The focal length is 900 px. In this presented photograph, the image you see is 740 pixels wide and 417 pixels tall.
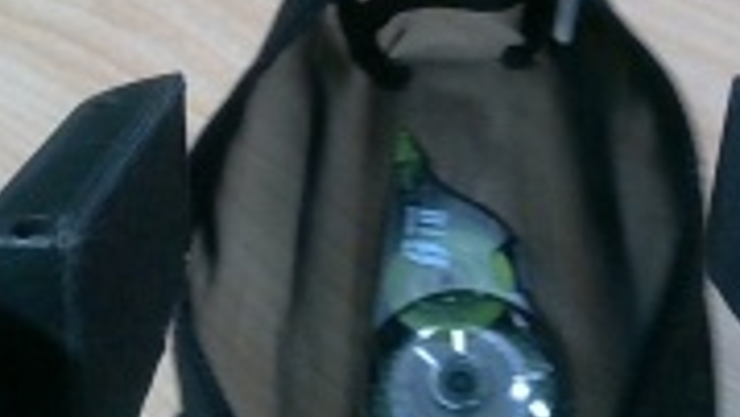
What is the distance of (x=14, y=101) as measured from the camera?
303 mm

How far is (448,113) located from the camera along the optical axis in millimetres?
264

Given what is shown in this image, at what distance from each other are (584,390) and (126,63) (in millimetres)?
185

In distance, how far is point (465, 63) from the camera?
267 millimetres

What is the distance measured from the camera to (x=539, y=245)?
239 millimetres

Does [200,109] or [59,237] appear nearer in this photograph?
[59,237]

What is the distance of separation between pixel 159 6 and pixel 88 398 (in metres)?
0.27

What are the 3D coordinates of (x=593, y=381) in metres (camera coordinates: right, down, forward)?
(0.052, 0.040, 0.218)

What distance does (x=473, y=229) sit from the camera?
23.2 centimetres

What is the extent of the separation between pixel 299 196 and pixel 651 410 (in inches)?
4.59

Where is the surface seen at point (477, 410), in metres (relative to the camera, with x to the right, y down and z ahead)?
(0.024, 0.044, 0.207)

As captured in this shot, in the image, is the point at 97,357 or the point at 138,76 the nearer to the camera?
the point at 97,357

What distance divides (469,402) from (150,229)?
0.14 m

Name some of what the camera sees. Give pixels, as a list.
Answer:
- pouch (642,229)

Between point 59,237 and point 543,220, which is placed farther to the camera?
point 543,220

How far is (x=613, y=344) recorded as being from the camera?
22.1 centimetres

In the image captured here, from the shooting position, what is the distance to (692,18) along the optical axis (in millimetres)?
279

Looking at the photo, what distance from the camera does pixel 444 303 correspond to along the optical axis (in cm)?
22.0
